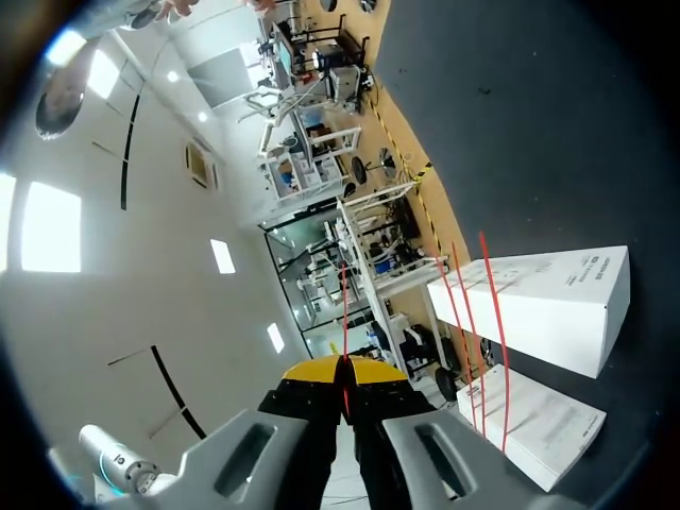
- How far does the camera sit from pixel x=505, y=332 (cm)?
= 17.1
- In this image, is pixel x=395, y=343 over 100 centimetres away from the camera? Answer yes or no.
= yes
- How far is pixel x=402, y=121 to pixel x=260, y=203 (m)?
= 3.736
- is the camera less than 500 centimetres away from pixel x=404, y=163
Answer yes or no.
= yes
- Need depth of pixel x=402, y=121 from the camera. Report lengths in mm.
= 1628
